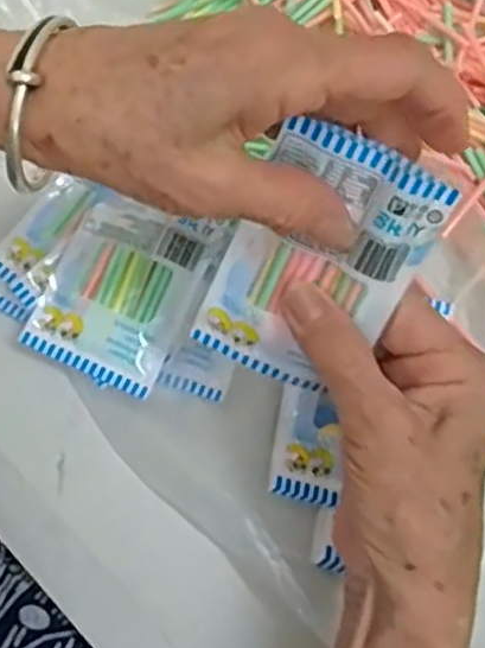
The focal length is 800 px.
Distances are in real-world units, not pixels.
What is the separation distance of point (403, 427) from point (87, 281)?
0.573ft

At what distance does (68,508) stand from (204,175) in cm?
20.6

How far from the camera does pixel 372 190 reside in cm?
27.0

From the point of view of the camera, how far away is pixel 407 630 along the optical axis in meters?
0.278

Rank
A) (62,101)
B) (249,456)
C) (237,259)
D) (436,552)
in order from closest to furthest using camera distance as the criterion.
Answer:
(62,101), (436,552), (237,259), (249,456)

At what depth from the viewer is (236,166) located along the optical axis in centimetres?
23.6

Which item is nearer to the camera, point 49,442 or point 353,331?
point 353,331

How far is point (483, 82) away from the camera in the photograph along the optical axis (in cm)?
42.2

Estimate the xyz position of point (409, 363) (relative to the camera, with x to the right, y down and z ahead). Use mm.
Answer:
(60, 14, 291)

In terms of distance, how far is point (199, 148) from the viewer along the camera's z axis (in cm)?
23.0

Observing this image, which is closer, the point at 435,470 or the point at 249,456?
the point at 435,470

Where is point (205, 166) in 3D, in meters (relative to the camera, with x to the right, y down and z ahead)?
(-0.011, -0.046, 0.232)

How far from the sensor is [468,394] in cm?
28.1

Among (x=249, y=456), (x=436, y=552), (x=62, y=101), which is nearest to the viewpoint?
(x=62, y=101)

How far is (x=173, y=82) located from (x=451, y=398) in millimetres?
145

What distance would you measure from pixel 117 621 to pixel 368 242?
0.207m

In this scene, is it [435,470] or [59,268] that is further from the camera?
[59,268]

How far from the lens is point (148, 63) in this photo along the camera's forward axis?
0.714ft

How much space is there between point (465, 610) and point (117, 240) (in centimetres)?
21.7

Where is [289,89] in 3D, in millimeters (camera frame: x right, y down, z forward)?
(13, -66, 223)

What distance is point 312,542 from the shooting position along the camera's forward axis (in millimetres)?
362

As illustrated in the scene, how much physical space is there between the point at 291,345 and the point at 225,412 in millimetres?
83

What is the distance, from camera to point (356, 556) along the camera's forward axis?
293 millimetres
